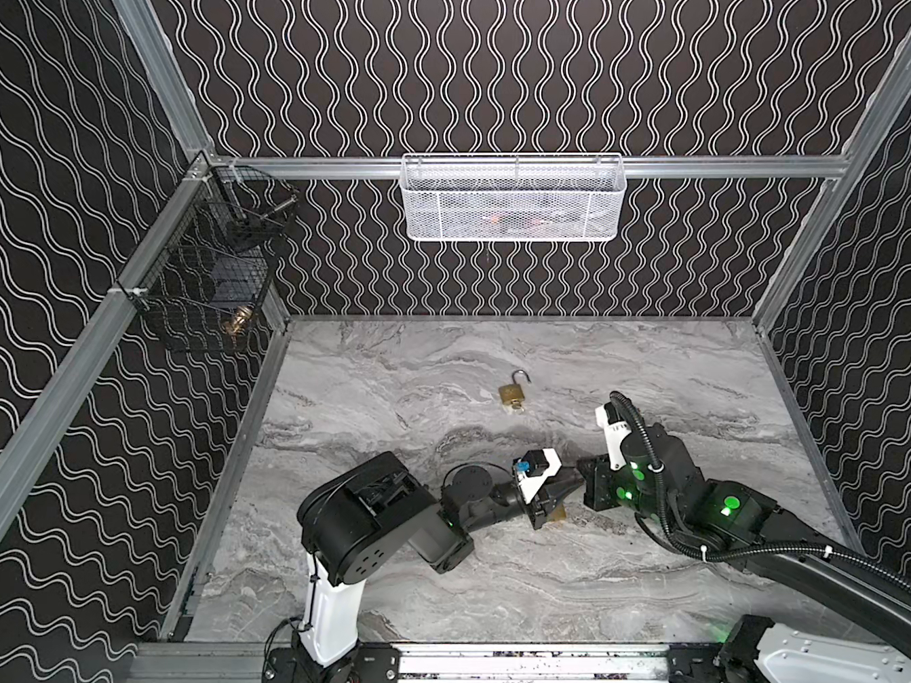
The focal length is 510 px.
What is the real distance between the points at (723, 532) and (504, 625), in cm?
43.2
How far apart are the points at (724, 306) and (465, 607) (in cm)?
92.4
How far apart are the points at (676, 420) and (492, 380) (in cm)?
39.7
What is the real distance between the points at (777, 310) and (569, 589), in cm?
84.1
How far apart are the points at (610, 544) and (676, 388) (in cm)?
39.2
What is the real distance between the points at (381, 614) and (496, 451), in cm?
35.5
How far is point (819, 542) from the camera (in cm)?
49.9
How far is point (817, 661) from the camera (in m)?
0.575
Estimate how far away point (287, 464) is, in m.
0.988
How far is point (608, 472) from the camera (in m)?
0.676
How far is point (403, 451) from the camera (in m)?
1.006
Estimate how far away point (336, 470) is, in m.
0.979
